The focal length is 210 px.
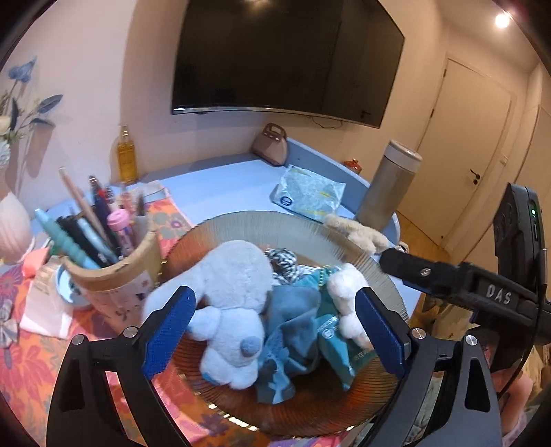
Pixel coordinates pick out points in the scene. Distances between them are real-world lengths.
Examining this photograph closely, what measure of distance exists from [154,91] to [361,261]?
49.9cm

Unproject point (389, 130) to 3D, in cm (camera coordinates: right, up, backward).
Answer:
(78.7, 68.0, -116.7)

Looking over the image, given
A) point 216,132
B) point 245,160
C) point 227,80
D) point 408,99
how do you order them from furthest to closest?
point 408,99 → point 245,160 → point 216,132 → point 227,80

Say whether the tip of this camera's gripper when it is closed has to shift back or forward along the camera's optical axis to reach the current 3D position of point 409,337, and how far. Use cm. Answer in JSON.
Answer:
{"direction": "back", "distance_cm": 6.9}

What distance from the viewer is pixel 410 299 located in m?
0.320

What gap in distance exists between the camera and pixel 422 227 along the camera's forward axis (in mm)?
2196

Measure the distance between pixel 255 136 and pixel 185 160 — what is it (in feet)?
0.732

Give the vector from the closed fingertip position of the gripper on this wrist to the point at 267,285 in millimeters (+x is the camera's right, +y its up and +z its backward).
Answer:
(-5, -14, -48)

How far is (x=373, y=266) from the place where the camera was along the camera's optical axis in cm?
26.0

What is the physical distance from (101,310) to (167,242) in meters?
0.167

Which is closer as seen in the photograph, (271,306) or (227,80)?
(271,306)

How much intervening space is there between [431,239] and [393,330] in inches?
112.29

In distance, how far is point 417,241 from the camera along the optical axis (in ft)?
6.618

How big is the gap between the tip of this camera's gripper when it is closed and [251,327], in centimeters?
5.1

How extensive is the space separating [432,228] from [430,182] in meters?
0.585

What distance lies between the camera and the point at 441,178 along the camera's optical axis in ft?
5.934

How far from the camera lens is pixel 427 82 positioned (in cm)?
110.7

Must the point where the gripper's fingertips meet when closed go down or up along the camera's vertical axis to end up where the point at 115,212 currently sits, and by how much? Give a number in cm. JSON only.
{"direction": "up", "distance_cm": 5.0}

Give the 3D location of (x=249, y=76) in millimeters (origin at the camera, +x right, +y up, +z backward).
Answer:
(-50, 309, -342)

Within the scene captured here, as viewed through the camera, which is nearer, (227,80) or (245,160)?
(227,80)

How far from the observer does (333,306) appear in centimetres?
18.2

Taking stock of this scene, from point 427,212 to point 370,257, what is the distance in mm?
2511

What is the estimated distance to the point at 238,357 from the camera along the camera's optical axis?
0.140 metres

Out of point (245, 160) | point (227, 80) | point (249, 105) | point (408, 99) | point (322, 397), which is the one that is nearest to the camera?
point (322, 397)

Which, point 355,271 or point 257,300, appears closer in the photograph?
point 257,300

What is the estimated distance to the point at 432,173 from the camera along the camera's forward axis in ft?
6.138

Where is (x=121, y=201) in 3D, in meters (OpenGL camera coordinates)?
(-0.134, 0.026, -0.150)
